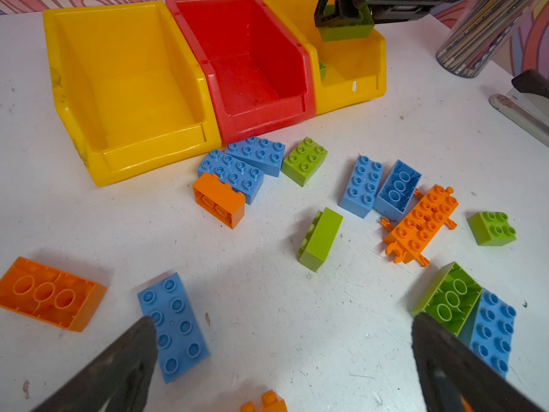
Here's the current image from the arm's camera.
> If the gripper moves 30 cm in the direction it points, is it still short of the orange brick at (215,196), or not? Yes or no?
no
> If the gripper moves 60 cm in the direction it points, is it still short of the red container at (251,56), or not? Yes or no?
no
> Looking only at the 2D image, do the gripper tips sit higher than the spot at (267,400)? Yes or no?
yes
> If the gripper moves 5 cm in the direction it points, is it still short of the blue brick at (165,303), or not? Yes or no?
yes
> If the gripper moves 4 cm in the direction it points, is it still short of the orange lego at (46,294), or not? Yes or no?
yes
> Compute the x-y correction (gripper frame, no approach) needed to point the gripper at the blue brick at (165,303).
left by 8.9 cm, then down by 7.8 cm
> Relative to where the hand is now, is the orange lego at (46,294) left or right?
left
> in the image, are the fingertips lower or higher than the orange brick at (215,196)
lower
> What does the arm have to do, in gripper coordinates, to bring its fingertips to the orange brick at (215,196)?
left by 5.9 cm, then down by 2.6 cm, then forward by 14.5 cm
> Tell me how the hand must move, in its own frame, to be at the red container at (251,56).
left by 4.3 cm, then up by 7.7 cm, then forward by 37.6 cm
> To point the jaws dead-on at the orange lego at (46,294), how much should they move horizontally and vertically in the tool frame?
left by 17.8 cm, then down by 6.9 cm
